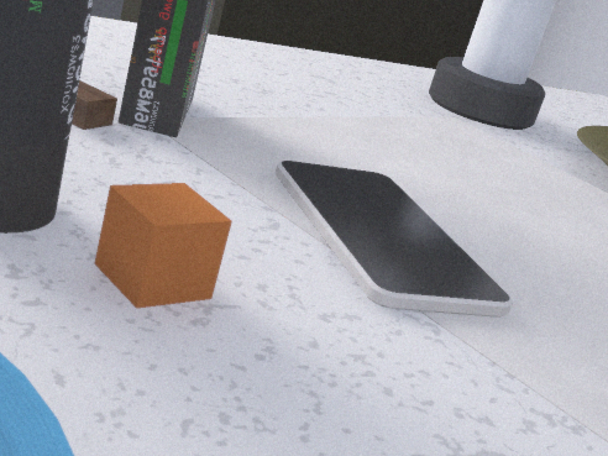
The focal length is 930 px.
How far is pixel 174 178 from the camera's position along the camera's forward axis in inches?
19.48

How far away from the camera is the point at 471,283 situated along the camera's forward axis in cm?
45.0

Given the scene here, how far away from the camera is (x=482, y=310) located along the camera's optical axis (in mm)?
436

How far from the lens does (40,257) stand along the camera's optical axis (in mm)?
375

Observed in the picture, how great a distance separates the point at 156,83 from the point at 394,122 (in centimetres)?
23.9

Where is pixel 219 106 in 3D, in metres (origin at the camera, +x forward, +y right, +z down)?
(0.638, -0.058, -0.084)

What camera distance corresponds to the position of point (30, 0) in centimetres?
34.6

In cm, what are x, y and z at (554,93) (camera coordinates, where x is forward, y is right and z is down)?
(100.9, 26.5, -14.3)

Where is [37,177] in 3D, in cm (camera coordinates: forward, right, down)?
(38.3, -11.2, -2.1)

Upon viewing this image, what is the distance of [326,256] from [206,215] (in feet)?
0.34

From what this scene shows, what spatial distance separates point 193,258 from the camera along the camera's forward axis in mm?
366

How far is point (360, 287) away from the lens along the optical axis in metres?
0.43

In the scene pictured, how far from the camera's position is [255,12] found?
5.357 ft

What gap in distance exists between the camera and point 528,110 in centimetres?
79.9
